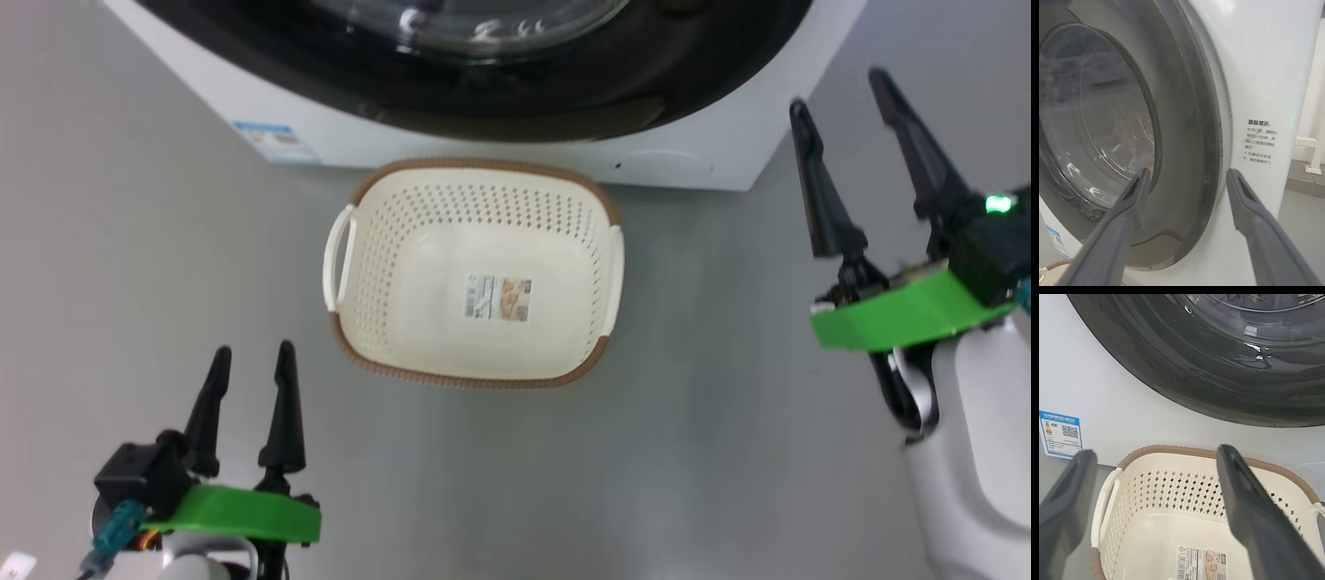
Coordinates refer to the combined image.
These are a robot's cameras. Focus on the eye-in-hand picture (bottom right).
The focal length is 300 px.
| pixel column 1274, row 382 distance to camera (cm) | 34.0 |
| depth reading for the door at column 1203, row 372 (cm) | 34.0 |
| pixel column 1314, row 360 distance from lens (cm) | 32.6 |
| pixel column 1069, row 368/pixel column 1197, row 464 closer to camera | pixel column 1069, row 368 |
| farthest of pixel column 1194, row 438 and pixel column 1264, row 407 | pixel column 1194, row 438 |
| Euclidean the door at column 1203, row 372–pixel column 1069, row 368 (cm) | 18.0 |
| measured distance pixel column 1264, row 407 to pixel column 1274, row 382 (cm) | 3.3 |
